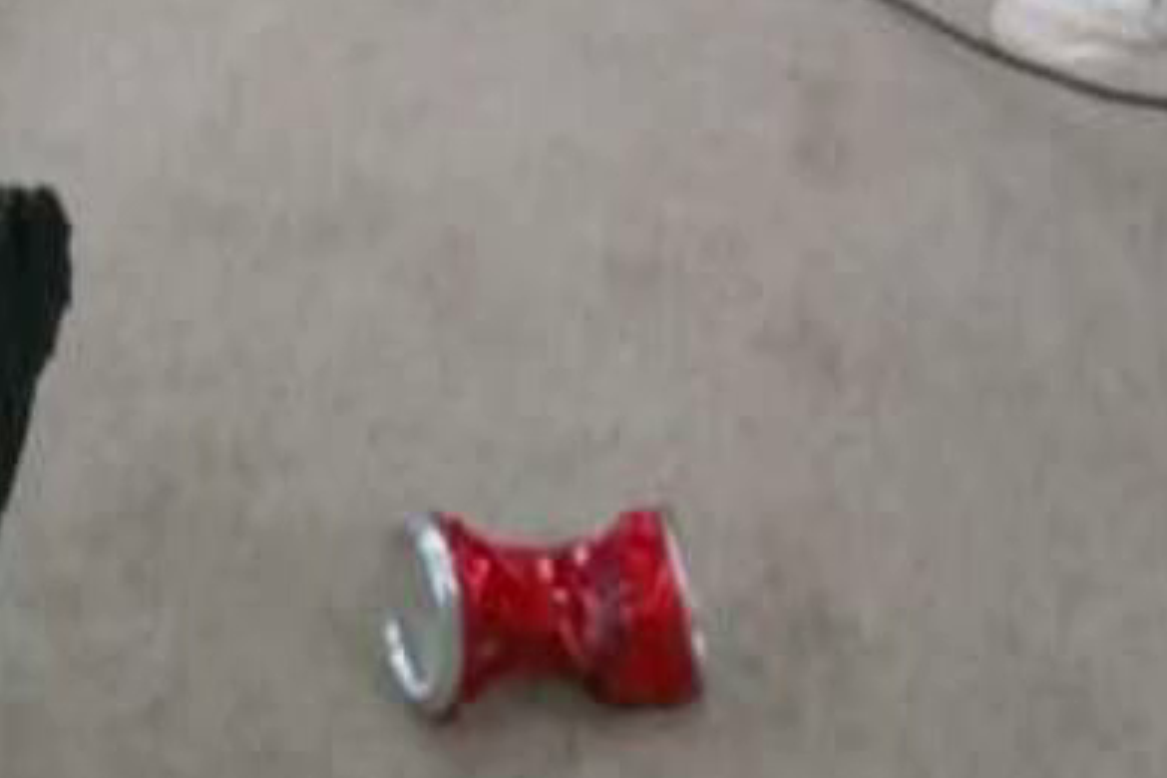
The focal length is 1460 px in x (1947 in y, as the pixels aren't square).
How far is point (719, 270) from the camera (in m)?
0.818
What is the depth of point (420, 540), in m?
0.524
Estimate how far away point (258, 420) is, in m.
0.659
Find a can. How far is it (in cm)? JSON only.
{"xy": [593, 611], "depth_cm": 52.8}
